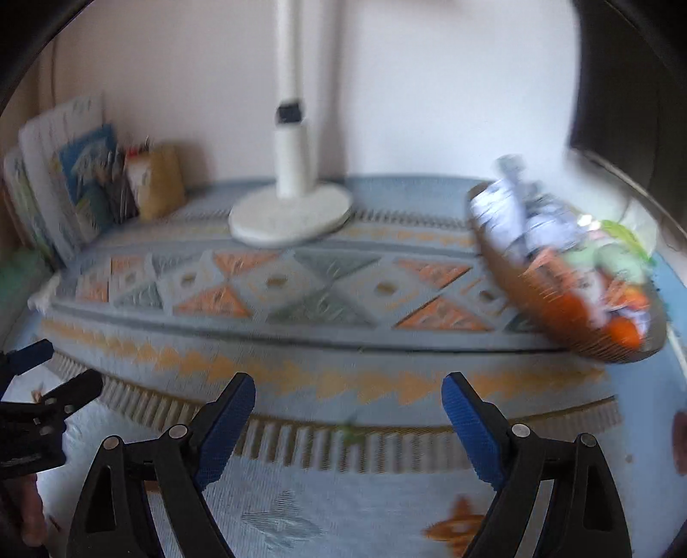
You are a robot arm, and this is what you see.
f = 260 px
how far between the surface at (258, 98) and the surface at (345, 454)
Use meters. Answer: The distance is about 0.430m.
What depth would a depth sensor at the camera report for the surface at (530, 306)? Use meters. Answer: Its depth is about 0.170m.
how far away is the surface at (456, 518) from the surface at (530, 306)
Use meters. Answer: Approximately 0.160m.
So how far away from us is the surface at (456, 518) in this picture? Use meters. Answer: Roughly 0.104m.
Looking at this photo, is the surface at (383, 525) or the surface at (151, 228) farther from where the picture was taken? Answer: The surface at (151, 228) is the farther one.
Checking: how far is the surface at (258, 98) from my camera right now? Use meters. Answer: The surface at (258, 98) sits about 0.282m away.
